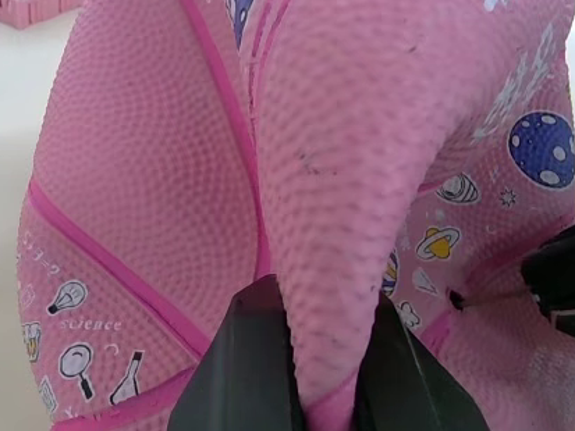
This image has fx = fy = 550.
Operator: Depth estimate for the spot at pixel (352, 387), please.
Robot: Around 6.2 cm
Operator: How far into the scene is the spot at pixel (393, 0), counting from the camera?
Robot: Around 6.9 cm
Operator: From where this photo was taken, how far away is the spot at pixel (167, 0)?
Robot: Around 12.5 cm
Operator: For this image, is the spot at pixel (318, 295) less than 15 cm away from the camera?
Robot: Yes
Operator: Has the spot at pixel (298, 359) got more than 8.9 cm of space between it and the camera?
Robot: No
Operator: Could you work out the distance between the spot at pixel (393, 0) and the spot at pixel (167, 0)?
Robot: Around 7.2 cm
